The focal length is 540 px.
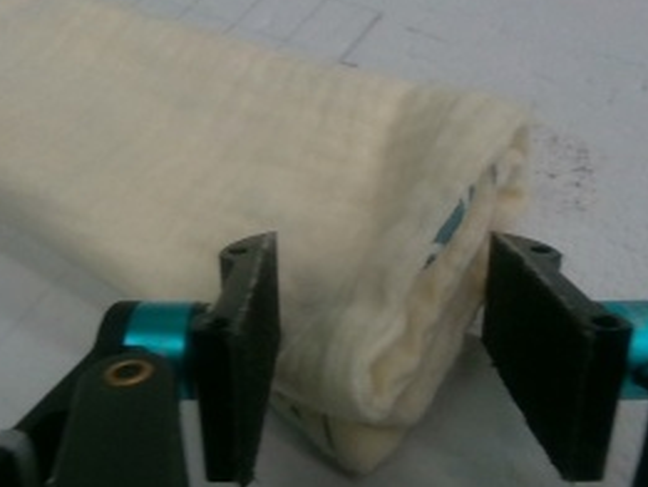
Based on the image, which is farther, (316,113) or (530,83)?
(530,83)

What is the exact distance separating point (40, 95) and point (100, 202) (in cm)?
4.5

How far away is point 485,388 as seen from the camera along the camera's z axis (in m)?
0.101

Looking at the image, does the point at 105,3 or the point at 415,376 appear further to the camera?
the point at 105,3

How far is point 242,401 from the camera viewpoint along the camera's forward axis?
0.214 feet

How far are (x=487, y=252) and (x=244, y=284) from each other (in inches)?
1.76

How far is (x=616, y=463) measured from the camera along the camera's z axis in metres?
0.092

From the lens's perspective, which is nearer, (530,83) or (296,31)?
(530,83)

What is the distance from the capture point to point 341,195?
0.345 ft

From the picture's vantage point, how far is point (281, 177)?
11.0 centimetres

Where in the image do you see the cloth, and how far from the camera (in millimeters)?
(112, 120), 126 millimeters

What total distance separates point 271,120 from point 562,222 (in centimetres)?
6.8

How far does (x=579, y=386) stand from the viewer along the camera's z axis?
0.064 metres

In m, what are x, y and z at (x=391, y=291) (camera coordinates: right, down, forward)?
(0.010, 0.007, 0.082)

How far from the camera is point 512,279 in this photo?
8.1 cm

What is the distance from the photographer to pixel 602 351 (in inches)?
2.45

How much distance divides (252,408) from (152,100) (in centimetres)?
8.7

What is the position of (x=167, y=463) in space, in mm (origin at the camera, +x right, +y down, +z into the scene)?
(-14, 20, 47)
